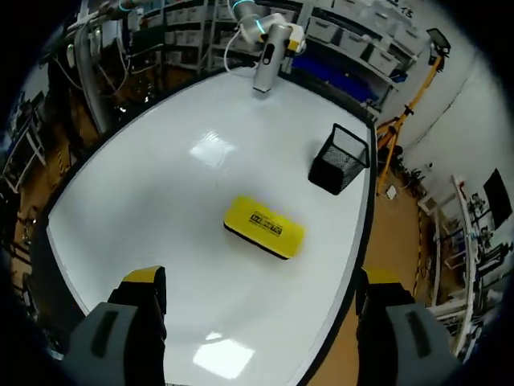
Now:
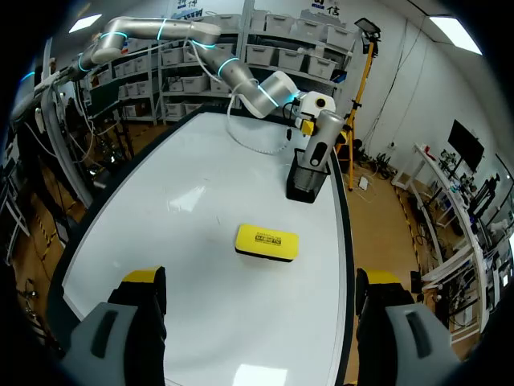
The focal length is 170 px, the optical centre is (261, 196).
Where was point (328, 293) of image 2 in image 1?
[313, 310]
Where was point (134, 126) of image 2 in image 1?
[176, 72]
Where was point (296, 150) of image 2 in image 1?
[335, 126]
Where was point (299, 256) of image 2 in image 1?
[299, 256]
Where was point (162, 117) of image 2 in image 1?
[207, 68]
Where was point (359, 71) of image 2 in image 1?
[420, 79]
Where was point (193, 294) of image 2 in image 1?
[160, 260]
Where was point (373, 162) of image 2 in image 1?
[407, 175]
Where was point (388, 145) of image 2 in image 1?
[426, 164]
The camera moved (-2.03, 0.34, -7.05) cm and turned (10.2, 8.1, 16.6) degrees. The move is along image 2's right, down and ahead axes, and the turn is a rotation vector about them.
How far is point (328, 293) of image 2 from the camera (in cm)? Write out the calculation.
In image 1: (313, 310)
Lens distortion: too large to triangulate
Depth ~ 25.3 cm
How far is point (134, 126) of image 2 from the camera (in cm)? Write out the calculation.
In image 1: (176, 72)
Lens distortion: too large to triangulate
Depth ~ 214.7 cm
